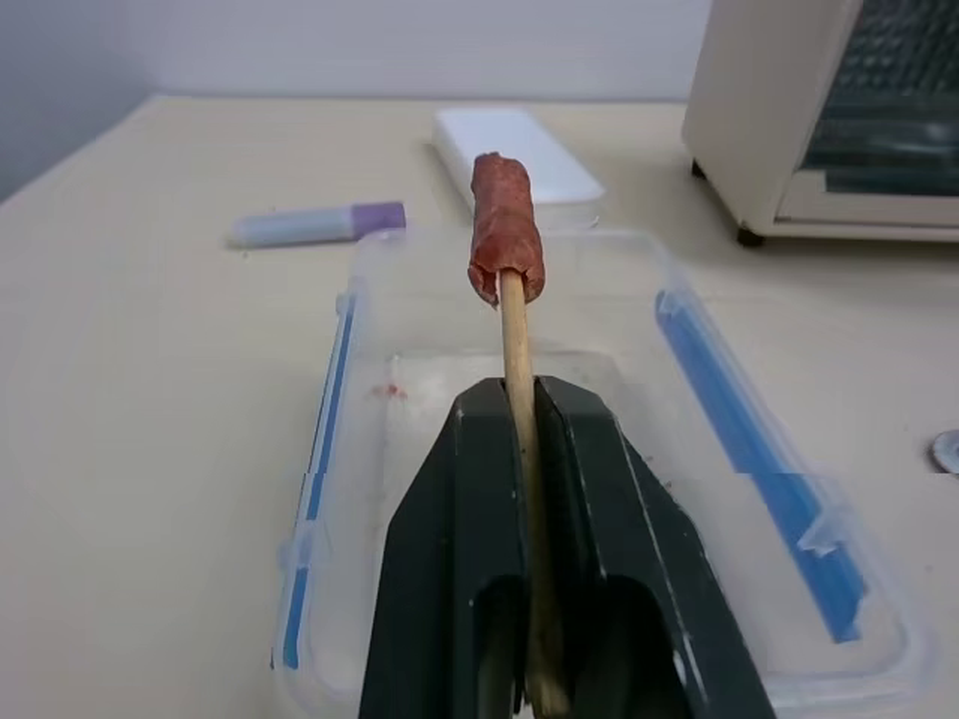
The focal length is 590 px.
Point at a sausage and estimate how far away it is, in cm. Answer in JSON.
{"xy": [507, 243], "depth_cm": 12.3}
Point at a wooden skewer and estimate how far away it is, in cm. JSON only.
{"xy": [544, 650], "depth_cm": 6.7}
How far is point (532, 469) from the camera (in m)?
0.079
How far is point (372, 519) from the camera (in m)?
0.204
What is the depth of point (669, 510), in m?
0.065
